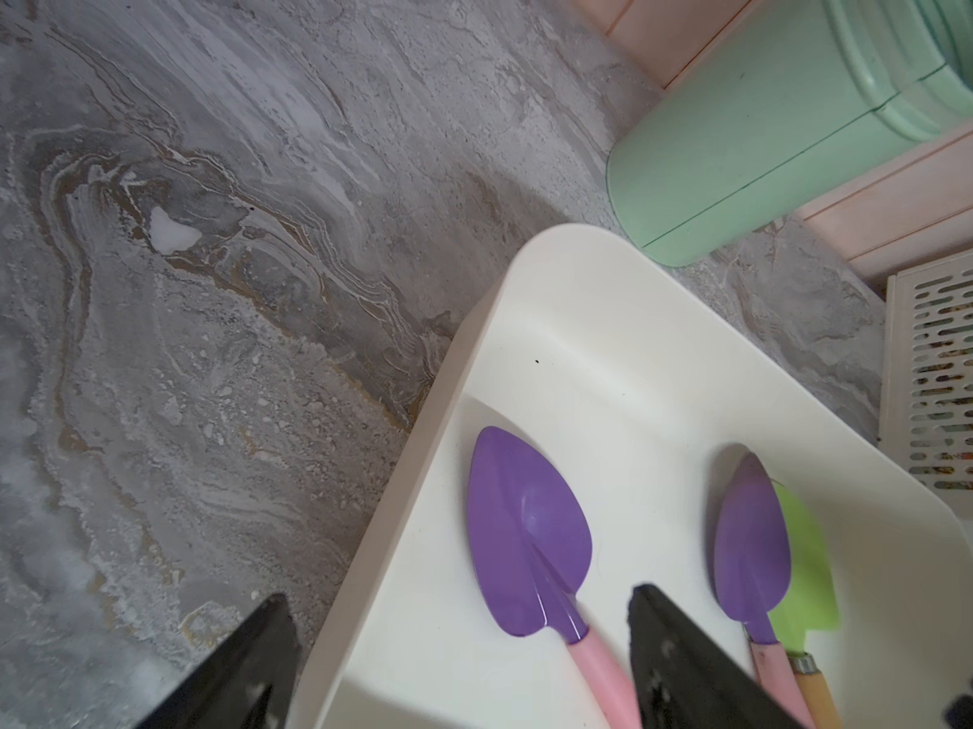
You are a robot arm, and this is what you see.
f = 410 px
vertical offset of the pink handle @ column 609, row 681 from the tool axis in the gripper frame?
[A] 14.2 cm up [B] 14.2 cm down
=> B
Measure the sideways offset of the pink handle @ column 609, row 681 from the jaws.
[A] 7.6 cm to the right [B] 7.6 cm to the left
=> A
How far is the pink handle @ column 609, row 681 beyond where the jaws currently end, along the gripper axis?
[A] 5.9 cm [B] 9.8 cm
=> A
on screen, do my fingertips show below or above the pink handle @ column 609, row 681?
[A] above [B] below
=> A
